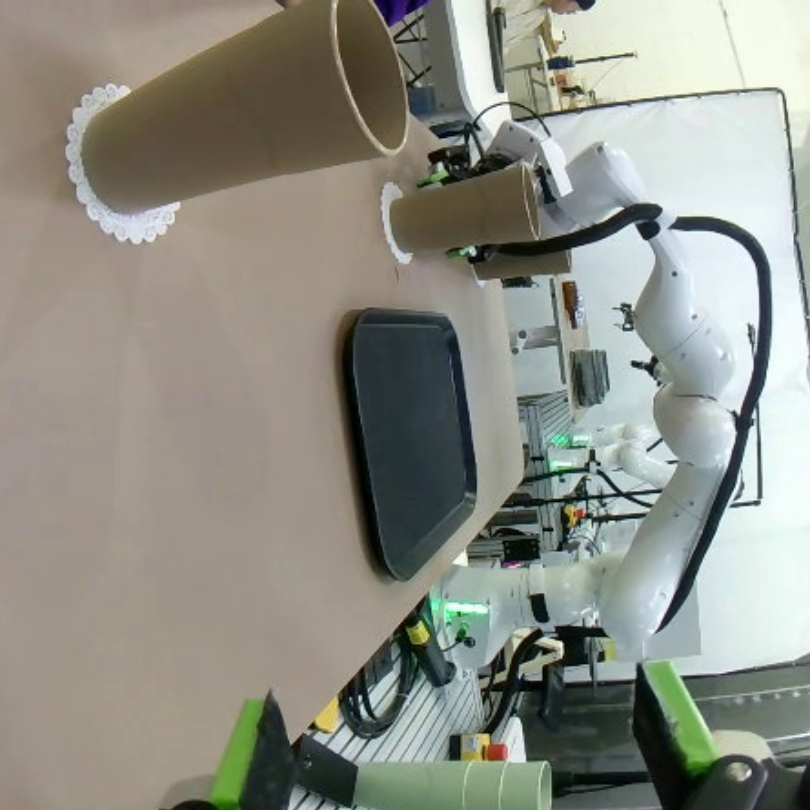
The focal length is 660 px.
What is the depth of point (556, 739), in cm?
417.7
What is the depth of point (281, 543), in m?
0.461
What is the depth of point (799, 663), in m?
4.108
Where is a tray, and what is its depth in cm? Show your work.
Location: (412, 439)
Edges: (394, 311), (428, 561)
Size in pixels = sqrt((428 - 394)**2 + (561 - 311)**2) = 252 px
Physical size ~ 28.0 cm
Distance from the camera = focal length * physical size / size in pixels = 660 * 28.0 / 252 = 73.3 cm
